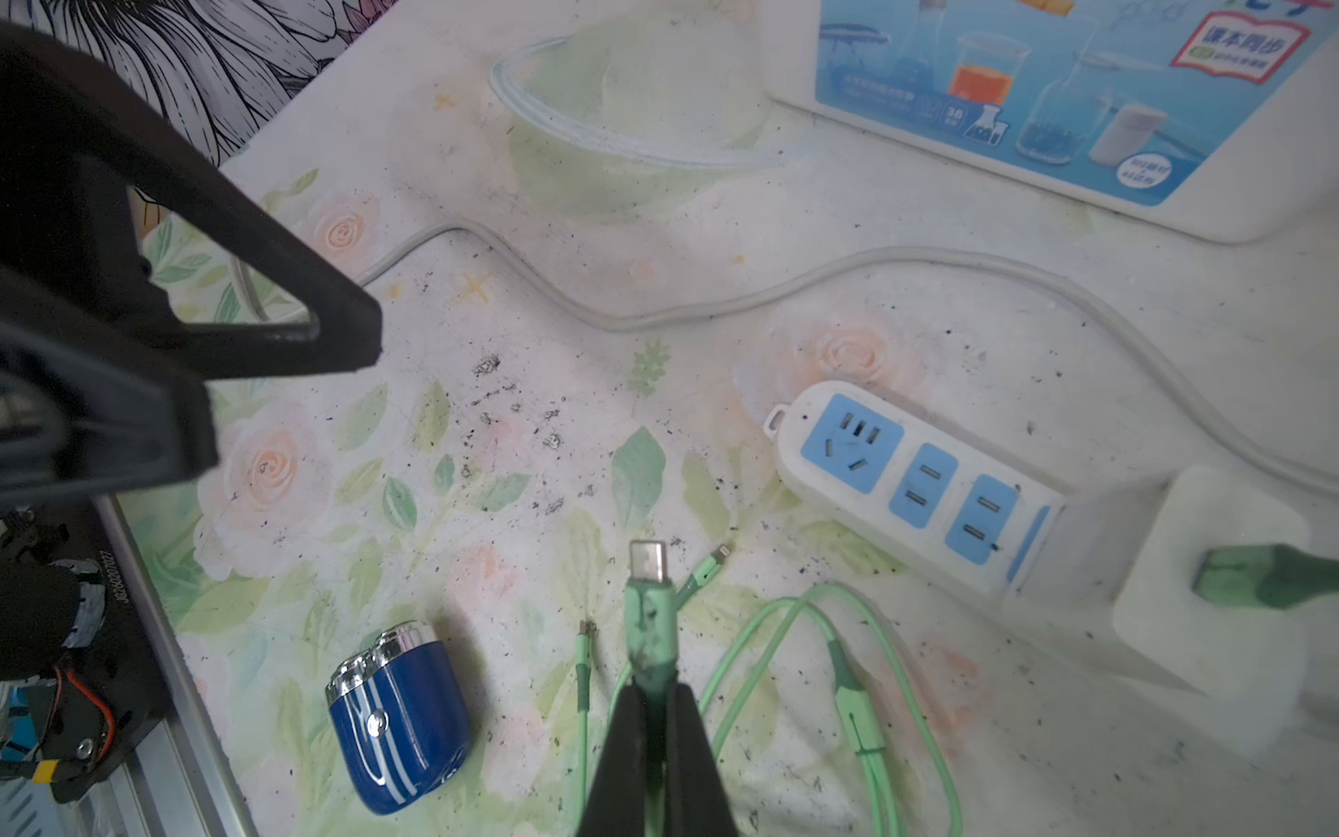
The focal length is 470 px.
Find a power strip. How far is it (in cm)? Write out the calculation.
Position in the image: (932, 501)
Edge pixels: (871, 541), (933, 427)
Size in pixels = √((933 - 871)² + (541 - 427)²) = 130 px
Real size ≈ 5.8 cm
Distance = focal length · real size / size in pixels = 470 · 5.8 / 130 = 21.0 cm
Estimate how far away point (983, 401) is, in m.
0.23
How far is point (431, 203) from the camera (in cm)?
35.4
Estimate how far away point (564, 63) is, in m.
0.37
